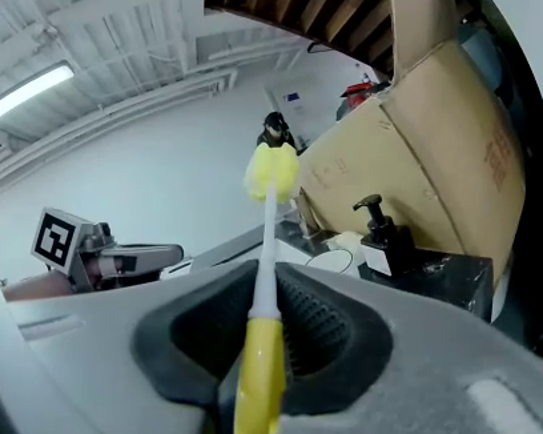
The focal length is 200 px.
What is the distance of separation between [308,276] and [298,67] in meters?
3.69

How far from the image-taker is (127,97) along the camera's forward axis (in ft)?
6.44

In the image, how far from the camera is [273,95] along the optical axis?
2.69 m

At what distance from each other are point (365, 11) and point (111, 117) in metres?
3.00

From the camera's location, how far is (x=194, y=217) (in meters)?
2.51

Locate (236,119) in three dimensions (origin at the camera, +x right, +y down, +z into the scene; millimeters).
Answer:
(-504, -1360, 2568)

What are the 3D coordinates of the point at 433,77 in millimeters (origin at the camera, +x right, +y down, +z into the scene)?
(259, -198, 213)

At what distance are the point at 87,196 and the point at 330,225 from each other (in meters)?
2.98

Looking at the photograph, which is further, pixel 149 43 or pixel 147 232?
pixel 147 232

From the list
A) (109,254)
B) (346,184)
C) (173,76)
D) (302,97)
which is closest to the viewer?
(109,254)

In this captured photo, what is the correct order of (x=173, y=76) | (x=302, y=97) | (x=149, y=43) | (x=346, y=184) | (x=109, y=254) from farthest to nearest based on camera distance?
(x=302, y=97)
(x=173, y=76)
(x=149, y=43)
(x=346, y=184)
(x=109, y=254)

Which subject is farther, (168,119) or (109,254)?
(168,119)

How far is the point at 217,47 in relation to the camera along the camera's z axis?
1.74 m

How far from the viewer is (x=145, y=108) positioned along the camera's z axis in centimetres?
207.3

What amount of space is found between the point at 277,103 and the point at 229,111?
2.509ft

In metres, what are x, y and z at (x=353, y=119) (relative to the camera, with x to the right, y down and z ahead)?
(0.129, -0.145, 0.271)

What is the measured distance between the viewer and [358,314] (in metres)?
0.07

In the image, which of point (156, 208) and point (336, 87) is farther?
point (336, 87)

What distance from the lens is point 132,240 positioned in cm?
230.8

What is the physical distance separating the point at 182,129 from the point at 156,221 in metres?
1.26

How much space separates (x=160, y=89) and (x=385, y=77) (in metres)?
2.74

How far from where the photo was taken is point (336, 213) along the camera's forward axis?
1.756ft

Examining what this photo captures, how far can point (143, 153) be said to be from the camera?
7.408 feet
